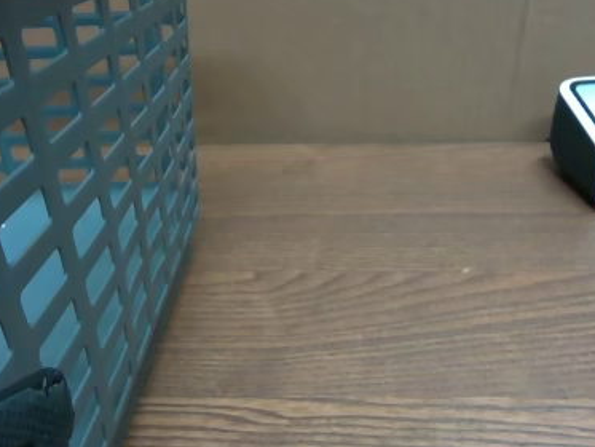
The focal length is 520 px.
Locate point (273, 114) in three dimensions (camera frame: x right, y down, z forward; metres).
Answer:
(-0.028, -0.132, 0.627)

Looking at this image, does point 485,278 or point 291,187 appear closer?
point 485,278

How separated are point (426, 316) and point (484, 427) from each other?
3.61 inches

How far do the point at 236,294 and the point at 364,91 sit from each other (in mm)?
318

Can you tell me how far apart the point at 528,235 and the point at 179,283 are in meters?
0.29

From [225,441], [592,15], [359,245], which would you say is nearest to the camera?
[225,441]

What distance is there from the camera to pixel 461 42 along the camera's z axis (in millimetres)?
556

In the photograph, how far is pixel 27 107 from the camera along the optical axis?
0.528 ft

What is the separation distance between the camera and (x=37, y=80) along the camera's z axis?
166 millimetres

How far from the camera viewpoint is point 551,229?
1.435 ft

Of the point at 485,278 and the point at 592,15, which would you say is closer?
the point at 485,278

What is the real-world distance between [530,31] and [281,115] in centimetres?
29.6

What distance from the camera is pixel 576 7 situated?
0.52 meters

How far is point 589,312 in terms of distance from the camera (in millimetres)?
347

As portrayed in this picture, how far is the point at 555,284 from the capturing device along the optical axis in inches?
14.67

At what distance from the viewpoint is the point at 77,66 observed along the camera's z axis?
0.19m

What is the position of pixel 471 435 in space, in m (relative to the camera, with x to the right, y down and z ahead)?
(0.094, 0.114, 0.274)

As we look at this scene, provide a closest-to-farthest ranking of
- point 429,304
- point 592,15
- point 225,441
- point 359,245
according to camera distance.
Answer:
point 225,441
point 429,304
point 359,245
point 592,15

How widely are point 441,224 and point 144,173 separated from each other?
27.5 centimetres

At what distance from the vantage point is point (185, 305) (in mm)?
385

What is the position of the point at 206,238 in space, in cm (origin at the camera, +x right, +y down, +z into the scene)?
(-7.8, 1.3, 46.0)

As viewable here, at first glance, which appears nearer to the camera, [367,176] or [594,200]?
[594,200]

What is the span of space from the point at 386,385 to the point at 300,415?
0.179 ft
